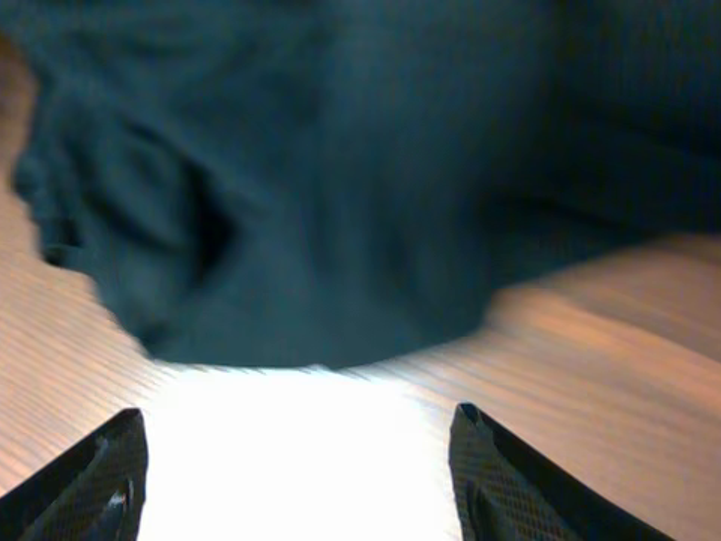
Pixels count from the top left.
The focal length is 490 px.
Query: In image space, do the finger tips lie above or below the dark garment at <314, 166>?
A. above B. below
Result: B
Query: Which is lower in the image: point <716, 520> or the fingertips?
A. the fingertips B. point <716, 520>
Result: B
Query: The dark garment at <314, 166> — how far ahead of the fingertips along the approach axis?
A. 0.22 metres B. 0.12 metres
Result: B
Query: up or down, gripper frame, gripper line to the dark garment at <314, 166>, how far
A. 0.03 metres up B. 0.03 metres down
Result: A
